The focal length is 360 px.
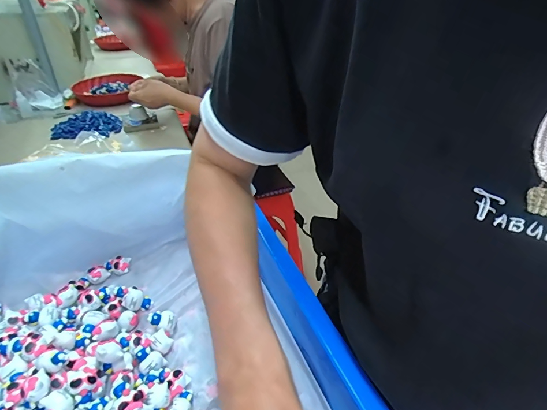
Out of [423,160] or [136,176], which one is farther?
[136,176]

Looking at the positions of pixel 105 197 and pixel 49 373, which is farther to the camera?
pixel 105 197

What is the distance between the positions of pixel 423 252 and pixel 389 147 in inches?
2.39

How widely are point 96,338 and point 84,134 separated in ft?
2.093

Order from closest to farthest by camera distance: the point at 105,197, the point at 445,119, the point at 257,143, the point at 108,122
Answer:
the point at 445,119
the point at 257,143
the point at 105,197
the point at 108,122

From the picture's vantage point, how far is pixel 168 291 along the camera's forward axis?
0.474 meters

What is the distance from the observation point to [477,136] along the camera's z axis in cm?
15.3

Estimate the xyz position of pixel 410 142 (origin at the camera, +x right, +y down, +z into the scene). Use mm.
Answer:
(66, -30, 176)

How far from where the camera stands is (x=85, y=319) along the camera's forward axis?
1.366ft

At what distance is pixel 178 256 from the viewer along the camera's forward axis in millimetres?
527

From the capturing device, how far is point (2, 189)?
15.73 inches

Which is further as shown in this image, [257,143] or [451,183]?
[257,143]

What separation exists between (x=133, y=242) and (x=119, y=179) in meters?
0.105

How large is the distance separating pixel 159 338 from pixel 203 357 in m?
0.055

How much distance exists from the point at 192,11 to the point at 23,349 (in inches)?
32.68

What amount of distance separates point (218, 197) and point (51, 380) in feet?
0.791

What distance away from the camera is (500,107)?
5.67 inches

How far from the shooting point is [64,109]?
1.170 meters

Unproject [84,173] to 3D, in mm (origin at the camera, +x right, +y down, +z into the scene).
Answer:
(-223, -37, 431)

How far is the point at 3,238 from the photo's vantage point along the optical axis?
1.420ft

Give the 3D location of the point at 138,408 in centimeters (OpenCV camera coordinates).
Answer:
(-11.8, 17.8, 31.6)

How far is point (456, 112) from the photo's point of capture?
0.515ft

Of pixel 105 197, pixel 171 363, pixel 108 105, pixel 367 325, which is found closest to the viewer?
pixel 367 325
